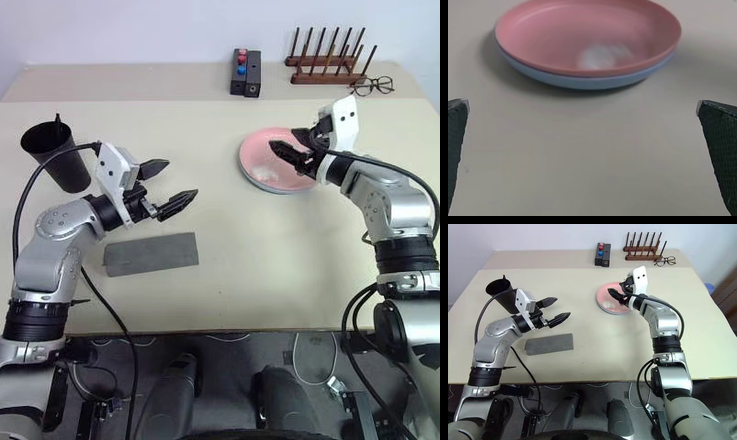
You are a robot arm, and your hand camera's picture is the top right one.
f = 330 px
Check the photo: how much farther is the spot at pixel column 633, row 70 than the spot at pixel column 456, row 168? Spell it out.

Nineteen centimetres

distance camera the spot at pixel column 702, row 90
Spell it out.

Thirty-one centimetres

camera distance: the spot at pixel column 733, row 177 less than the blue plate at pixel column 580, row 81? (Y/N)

Y

